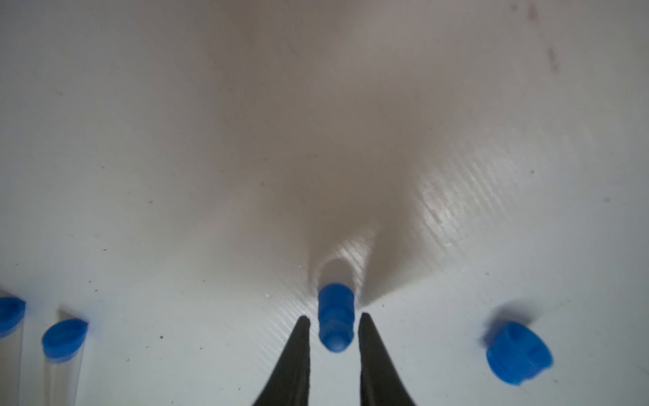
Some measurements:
What's the depth of the loose blue stopper at <335, 309> in this frame? Reply in plain English. Answer: Around 9.1 centimetres.
Quick one: depth of the surface at <236, 181>? Reply in plain English. Answer: The depth is 9.1 centimetres.
For this photo, is the surface at <408, 223> or the surface at <501, 33> closer to the camera? Reply in plain English. Answer: The surface at <501, 33> is closer to the camera.
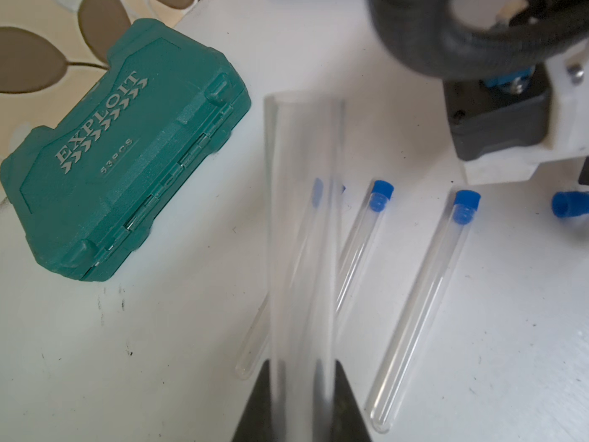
What's the depth of the surface at <315, 425> in this frame? Reply in plain English. Answer: Around 7.0 centimetres.
Quick one: depth of the blue stopper at <466, 207>? Reply in plain English. Answer: The depth is 19.6 centimetres.
For this photo, is the surface at <200, 408> or the white table at <554, 357> closer to the camera? Reply in plain English. Answer: The white table at <554, 357> is closer to the camera.
